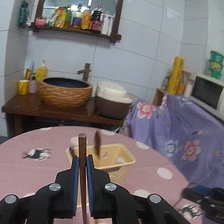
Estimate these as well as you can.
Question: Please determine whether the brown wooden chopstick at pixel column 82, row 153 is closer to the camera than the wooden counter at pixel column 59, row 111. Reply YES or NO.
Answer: YES

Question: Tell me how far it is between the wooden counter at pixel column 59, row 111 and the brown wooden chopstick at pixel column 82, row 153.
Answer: 30.3 inches

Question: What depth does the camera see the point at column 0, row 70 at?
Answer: 25.9 inches

